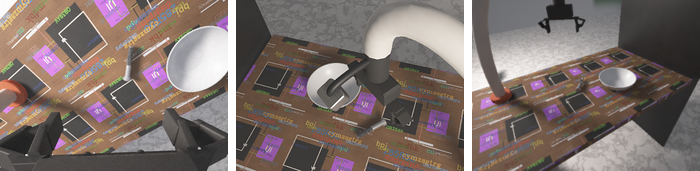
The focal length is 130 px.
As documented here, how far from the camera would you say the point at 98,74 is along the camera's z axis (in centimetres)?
39.1

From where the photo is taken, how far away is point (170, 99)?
43.6cm

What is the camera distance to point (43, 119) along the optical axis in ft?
1.51

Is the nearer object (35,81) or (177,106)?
(35,81)

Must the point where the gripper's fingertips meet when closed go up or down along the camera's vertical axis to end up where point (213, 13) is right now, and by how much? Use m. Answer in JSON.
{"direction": "up", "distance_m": 0.219}

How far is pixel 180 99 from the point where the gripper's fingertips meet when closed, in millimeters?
375

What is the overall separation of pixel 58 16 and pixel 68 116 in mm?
312

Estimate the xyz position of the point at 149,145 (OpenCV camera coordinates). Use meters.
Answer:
(0.400, 0.671, 1.442)

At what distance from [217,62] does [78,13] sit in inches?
15.68

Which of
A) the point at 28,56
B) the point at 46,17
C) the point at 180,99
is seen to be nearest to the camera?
the point at 46,17

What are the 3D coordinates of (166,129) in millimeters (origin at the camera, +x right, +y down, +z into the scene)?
(53, 44, 129)

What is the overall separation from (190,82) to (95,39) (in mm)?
304

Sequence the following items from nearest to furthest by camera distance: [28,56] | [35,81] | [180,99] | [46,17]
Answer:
1. [46,17]
2. [28,56]
3. [35,81]
4. [180,99]

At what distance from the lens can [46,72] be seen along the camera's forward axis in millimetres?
385

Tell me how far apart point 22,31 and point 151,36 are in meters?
0.34

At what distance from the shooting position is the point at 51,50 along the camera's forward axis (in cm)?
35.8

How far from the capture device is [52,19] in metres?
0.33

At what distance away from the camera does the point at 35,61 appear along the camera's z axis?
370 mm

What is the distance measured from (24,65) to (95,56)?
207 mm

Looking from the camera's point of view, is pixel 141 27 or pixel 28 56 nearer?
pixel 141 27

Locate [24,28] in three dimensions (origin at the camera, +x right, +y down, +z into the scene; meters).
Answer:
(-0.231, -0.147, 0.333)

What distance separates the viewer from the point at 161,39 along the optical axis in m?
0.35

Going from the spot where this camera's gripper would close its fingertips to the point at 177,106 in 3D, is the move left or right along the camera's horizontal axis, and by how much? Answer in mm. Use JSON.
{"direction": "right", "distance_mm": 223}

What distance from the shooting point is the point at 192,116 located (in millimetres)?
1281

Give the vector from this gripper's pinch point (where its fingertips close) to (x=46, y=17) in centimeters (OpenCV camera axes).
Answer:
(-16.8, -20.6, 18.8)

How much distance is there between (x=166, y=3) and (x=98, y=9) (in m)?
0.17
